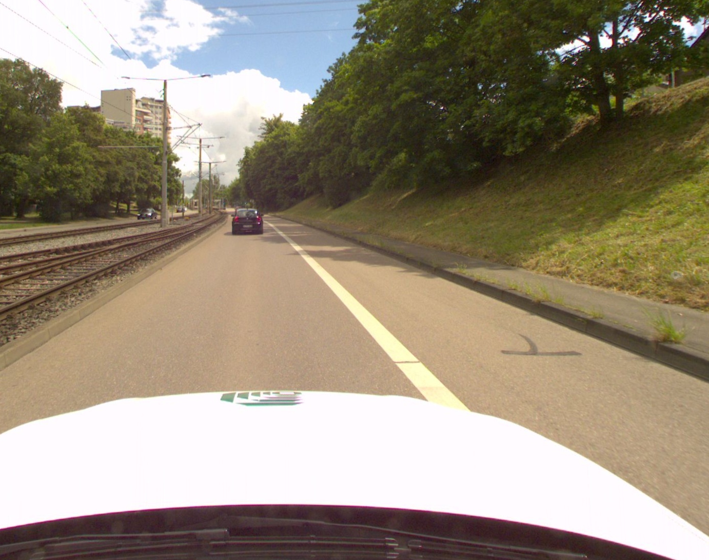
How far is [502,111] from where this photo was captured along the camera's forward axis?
18.4 meters

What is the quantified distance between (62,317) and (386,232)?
56.0 ft

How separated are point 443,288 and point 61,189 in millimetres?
40302

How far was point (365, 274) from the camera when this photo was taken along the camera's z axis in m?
11.2

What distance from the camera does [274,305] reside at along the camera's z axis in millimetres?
7596

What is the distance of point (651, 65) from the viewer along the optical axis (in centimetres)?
1728

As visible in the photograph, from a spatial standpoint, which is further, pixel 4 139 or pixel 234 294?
pixel 4 139

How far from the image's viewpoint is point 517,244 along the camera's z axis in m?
12.5

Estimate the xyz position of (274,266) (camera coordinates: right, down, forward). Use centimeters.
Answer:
(-204, -31, 1230)

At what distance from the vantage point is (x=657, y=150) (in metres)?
14.7

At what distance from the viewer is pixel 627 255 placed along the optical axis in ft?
30.4

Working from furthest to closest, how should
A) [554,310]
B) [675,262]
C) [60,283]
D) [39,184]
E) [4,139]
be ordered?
[4,139], [39,184], [60,283], [675,262], [554,310]

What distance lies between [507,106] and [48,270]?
51.8ft

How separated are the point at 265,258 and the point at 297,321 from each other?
7854 mm

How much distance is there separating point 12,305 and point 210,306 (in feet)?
11.2

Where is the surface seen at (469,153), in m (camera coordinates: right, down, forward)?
(5.73, -6.61, 26.97)

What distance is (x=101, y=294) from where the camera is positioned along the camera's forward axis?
24.5ft

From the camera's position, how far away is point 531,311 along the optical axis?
7.72 meters

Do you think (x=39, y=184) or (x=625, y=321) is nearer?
(x=625, y=321)

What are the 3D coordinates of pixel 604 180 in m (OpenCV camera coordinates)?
(6.56, -2.76, 14.91)

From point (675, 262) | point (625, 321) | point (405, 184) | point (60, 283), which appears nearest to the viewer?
point (625, 321)

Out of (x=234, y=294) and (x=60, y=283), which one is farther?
(x=60, y=283)

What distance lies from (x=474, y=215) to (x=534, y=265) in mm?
7758
